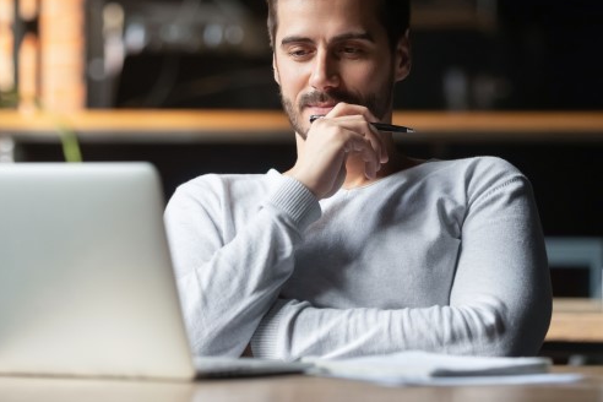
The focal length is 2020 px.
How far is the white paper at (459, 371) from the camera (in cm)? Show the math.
Edge pixels: (303, 364), (580, 375)
True size ≈ 29.0 cm
Apparent size = √((580 - 303)² + (375 - 364)²) = 277 px
Distance = focal length × true size / apparent size = 2020 × 29.0 / 277 = 211.5 cm
